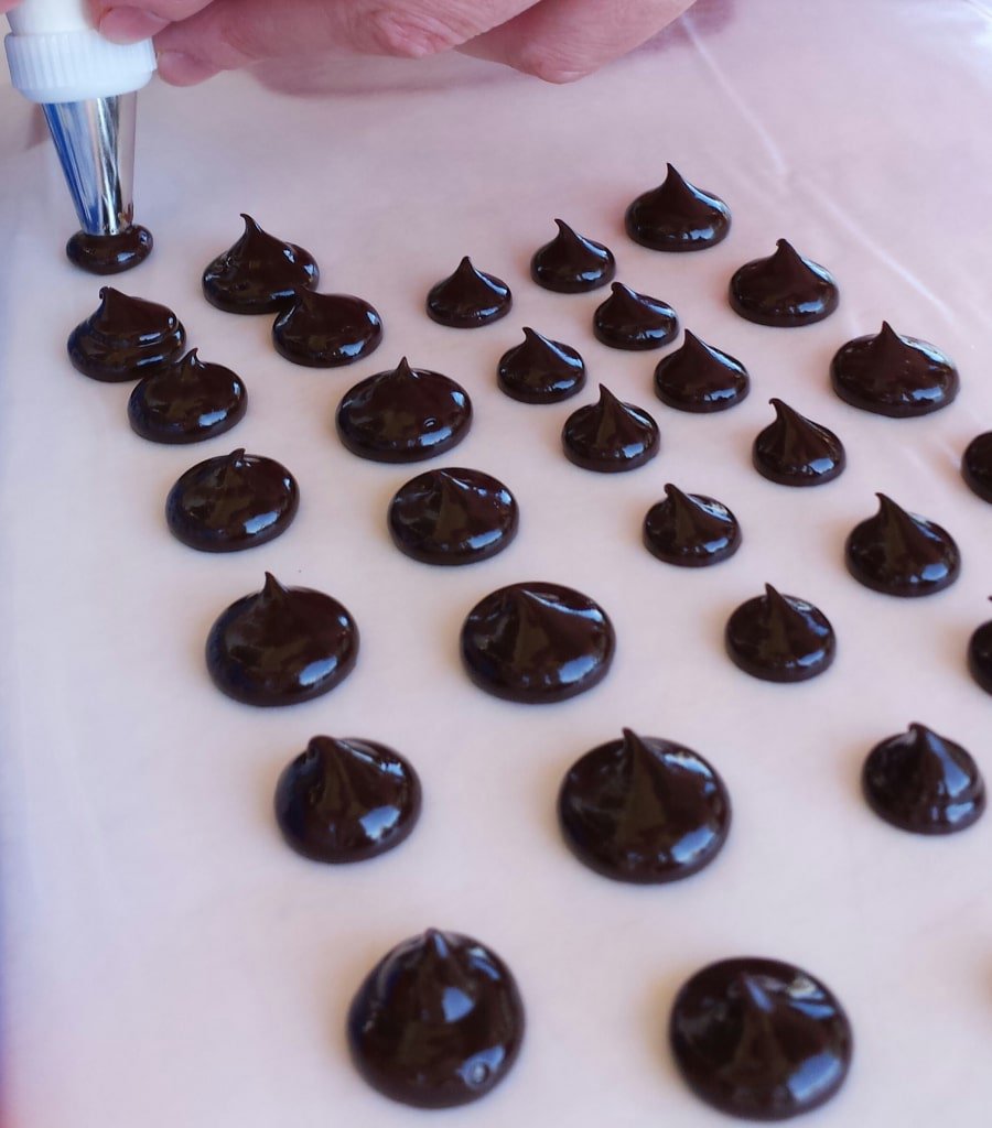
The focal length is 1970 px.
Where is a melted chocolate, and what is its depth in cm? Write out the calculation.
Pixel: (435, 1021)
Endpoints: (375, 1086), (497, 955)
Span in the image = √((497 − 375)² + (1086 − 955)²) = 179 px
Physical span ≈ 2.5 cm
Distance = focal length × physical span / span in the image = 1970 × 2.5 / 179 = 27.5 cm
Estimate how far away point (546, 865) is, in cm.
30.4
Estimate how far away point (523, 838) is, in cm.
30.8
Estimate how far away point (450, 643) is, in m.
0.343
